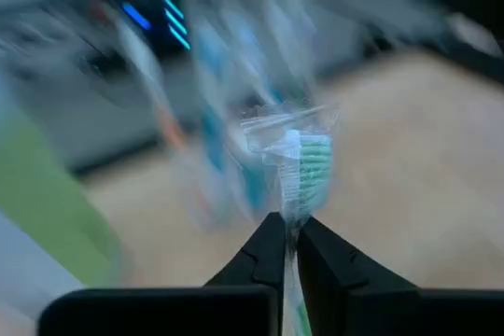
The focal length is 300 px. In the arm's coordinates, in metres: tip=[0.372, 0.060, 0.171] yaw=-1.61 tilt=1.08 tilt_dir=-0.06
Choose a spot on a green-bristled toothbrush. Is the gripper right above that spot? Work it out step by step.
Green-bristled toothbrush: at (305, 168)
Where the gripper would land: (288, 223)
Offset right in the image ~ 0.004 m
Offset up in the image ~ 0.007 m
Image right, in the arm's axes = (cos(yaw), sin(yaw)) = (cos(-1.61), sin(-1.61)) = (-0.039, -0.999)
Image up, in the arm's axes = (-sin(yaw), cos(yaw)) = (0.999, -0.039)
Move = offset right * image right + offset up * image up = 0.004 * (-0.039, -0.999) + 0.007 * (0.999, -0.039) = (0.007, -0.004) m
New position = tip + move = (0.372, 0.060) + (0.007, -0.004) = (0.379, 0.056) m
Length of the move = sqrt(0.007**2 + (-0.004)**2) = 0.008 m
Lined up (within 0.02 m)? 0.008 < 0.02, so yes
